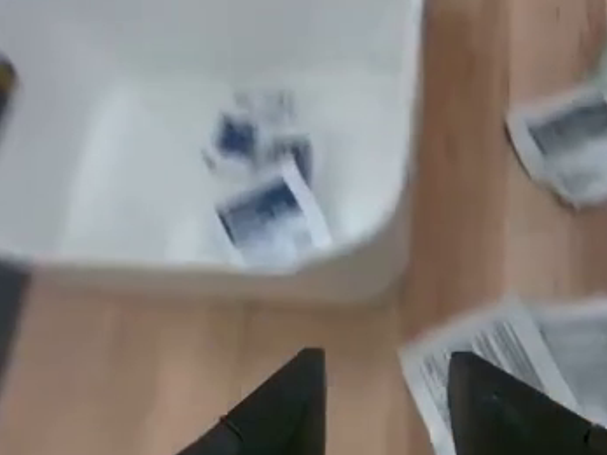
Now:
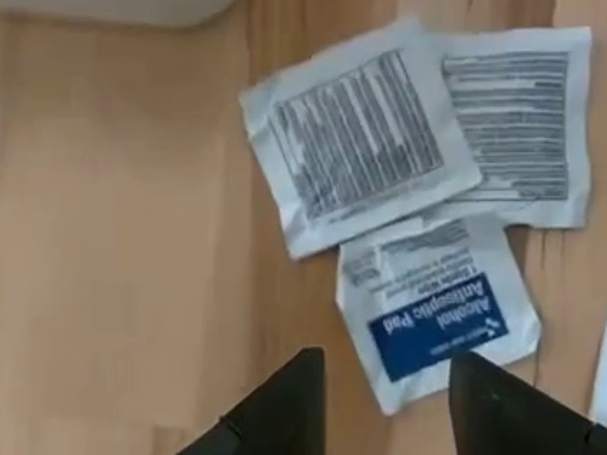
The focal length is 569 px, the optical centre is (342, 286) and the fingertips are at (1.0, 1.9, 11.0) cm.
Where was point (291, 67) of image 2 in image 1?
[432, 330]
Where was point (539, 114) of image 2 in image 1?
out of view
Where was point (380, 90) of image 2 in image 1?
[496, 344]
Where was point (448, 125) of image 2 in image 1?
[548, 366]
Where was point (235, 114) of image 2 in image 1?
[394, 363]
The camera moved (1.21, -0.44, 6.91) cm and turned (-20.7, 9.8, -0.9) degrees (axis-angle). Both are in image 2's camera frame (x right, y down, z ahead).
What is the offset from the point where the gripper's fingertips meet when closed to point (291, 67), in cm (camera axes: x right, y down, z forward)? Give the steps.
In image 1: (432, 330)
Lens distortion: small
Without the rotation = (432, 330) rotated by (20.7, -9.8, 0.9) degrees = (335, 121)
Parallax in y = 121 - 67 = 54 px
Pixels from centre = 121 - 286 = -165 px
Depth = (focal length · move down - pixels from centre · move ahead) / parallax = (569 · (-0.44) - (-165) · 6.91) / 54 = (-250.36 - (-1140.15)) / 54 = 889.79 / 54 = 16.5 cm
Right of the camera = (x - centre x) · depth / focal length = (291 - 342) · 16.5 / 569 = -1.5 cm
Down from the camera = (y - centre y) · depth / focal length = (67 - 286) · 16.5 / 569 = -6.4 cm
From the fingertips = (right, down, depth) - fingertips = (-1.5, -6.4, 16.5) - (1.0, 1.9, 11.0) = (-2.5, -8.3, 5.5) cm
Is that point where the fingertips would close? no
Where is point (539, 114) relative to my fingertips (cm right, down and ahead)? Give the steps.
In image 1: out of view, so can't triangulate
Estimated depth ≈ 15.5 cm
Right of the camera = (x - centre x) · depth / focal length = (539 - 342) · 15.5 / 569 = 5.4 cm
Down from the camera = (y - centre y) · depth / focal length = (114 - 286) · 15.5 / 569 = -4.7 cm
From the fingertips = (right, down, depth) - fingertips = (5.4, -4.7, 15.5) - (1.0, 1.9, 11.0) = (4.4, -6.6, 4.5) cm
Is that point where the fingertips would close? no
